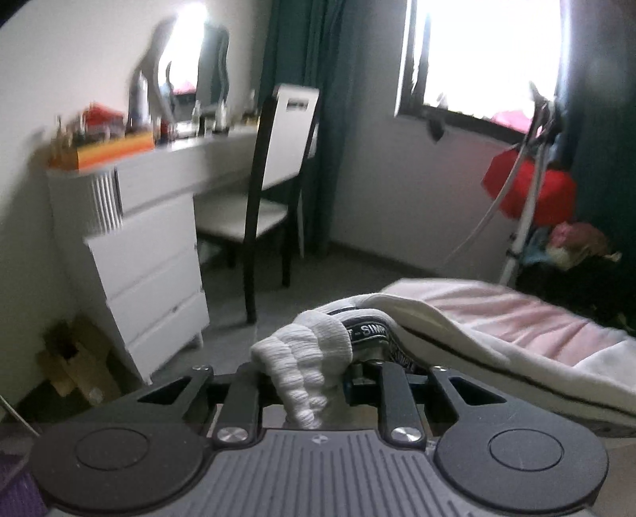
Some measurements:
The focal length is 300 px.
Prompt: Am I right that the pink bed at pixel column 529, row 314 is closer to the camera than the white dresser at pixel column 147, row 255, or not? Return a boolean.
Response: true

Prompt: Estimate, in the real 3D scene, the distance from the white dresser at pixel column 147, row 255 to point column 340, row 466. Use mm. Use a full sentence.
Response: The real-world distance between the white dresser at pixel column 147, row 255 and point column 340, row 466 is approximately 836 mm.

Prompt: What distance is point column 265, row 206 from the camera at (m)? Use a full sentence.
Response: From where the picture was taken, point column 265, row 206 is about 1.293 m away.

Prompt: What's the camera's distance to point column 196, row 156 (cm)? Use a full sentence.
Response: The depth of point column 196, row 156 is 77.4 cm.

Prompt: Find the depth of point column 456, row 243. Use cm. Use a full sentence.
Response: The camera is separated from point column 456, row 243 by 146.9 cm.

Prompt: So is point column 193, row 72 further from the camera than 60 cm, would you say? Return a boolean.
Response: true

